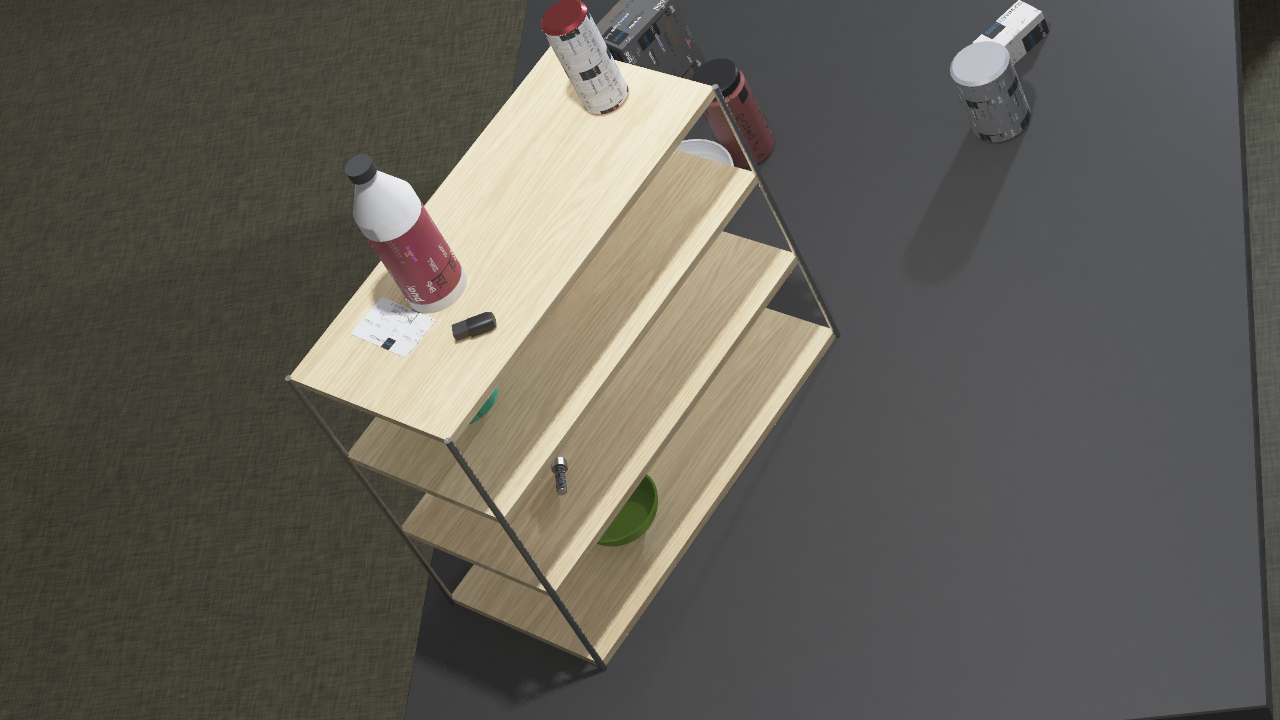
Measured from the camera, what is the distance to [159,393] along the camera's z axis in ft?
16.262

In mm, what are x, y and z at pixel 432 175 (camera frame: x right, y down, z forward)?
(-373, -331, 5054)

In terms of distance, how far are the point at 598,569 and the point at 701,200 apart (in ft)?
1.471

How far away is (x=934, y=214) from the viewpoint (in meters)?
3.419

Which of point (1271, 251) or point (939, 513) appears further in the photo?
point (1271, 251)

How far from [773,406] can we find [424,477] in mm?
480

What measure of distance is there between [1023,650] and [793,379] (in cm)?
49.6

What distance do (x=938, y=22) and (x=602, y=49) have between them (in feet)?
2.445

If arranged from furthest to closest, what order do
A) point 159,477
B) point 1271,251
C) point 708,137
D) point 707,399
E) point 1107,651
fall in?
point 159,477
point 1271,251
point 708,137
point 707,399
point 1107,651

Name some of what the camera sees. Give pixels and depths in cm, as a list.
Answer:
- jar (739, 108): 350.7 cm
- card (393, 327): 298.7 cm

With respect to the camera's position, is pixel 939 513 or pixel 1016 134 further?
pixel 1016 134

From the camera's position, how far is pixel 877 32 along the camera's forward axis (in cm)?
365.4

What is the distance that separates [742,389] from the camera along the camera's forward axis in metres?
3.341

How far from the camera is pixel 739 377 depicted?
3355 millimetres

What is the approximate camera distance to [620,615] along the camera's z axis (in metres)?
3.196

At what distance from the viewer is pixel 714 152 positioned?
11.723ft

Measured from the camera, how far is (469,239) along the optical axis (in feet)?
9.941

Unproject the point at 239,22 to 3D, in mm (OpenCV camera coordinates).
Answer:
(-789, -665, 5540)
